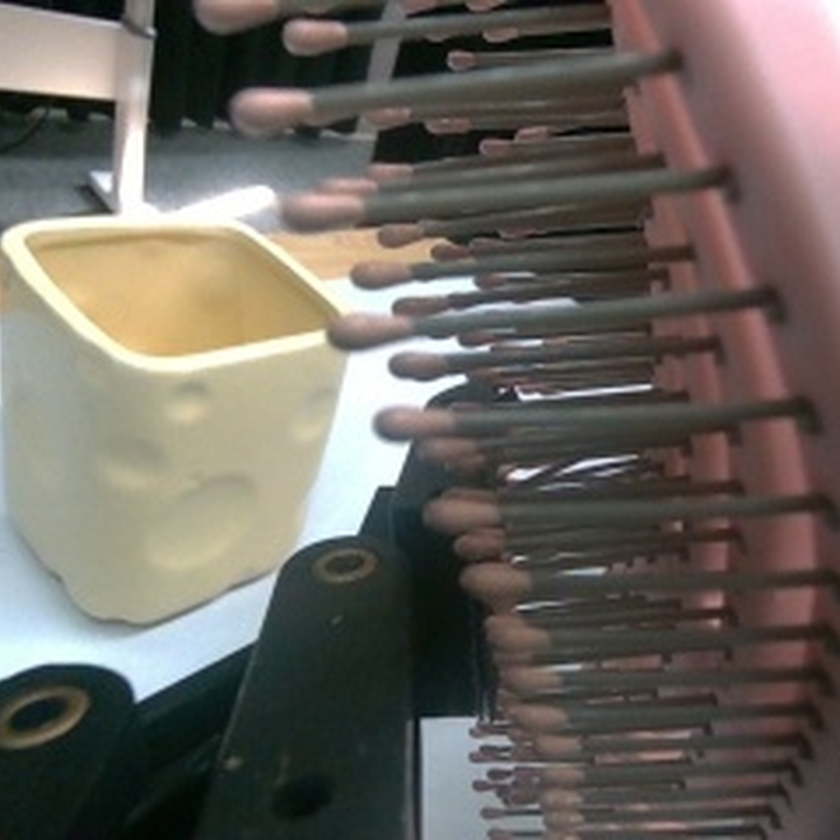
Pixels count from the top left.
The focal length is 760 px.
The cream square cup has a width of 99 mm.
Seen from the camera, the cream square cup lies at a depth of 195 mm.
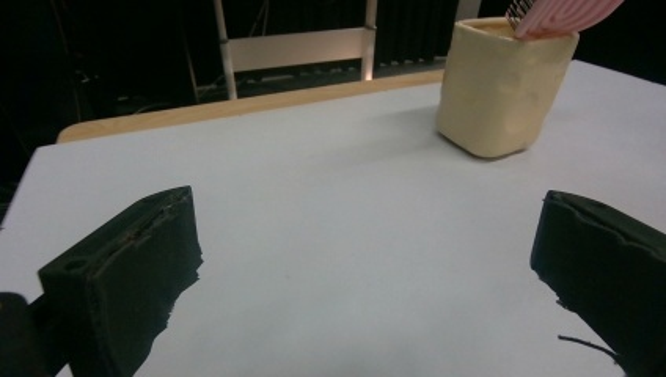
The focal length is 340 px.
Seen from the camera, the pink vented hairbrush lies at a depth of 257 mm.
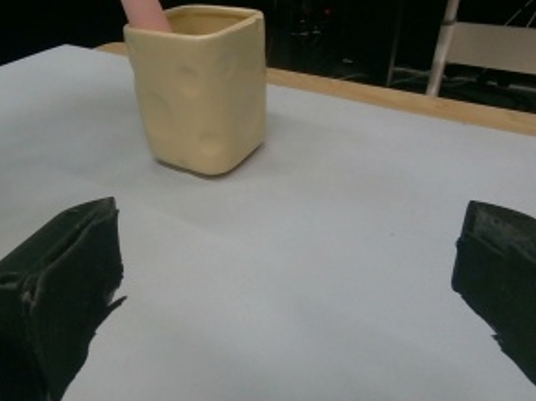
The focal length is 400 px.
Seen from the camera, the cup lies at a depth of 259 mm.
